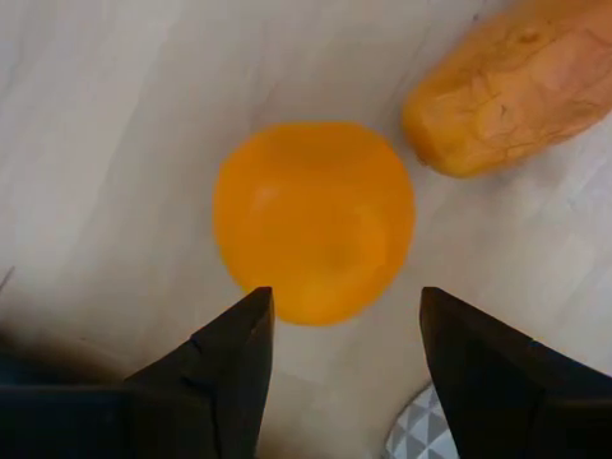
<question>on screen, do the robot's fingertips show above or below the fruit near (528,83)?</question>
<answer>below</answer>
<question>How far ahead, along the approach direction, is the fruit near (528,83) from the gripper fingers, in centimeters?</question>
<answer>6.8 centimeters</answer>
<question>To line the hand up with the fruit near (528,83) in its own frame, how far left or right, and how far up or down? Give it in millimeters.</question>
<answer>74 millimeters to the right; 56 millimeters up</answer>
